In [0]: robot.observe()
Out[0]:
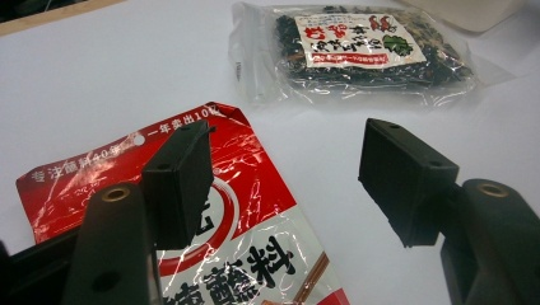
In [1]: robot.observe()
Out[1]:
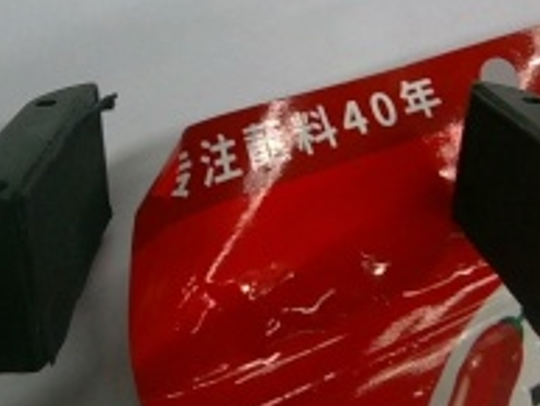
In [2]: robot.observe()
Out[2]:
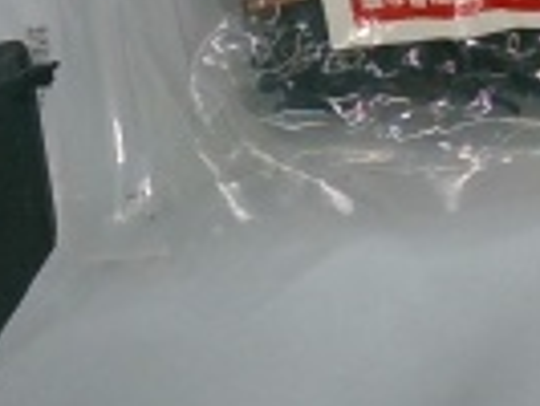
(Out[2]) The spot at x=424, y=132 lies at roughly 19.2 centimetres from the camera.
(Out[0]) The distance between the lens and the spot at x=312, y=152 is 22.9 centimetres.
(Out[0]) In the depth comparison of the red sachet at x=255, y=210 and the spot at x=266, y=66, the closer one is the red sachet at x=255, y=210.
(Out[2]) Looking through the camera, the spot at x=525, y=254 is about 19.3 centimetres away.
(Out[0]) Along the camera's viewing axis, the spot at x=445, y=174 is 7.4 centimetres out.
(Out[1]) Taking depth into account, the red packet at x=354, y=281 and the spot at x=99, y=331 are 4.2 centimetres apart.
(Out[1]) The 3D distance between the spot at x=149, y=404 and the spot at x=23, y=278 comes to 2.9 centimetres.
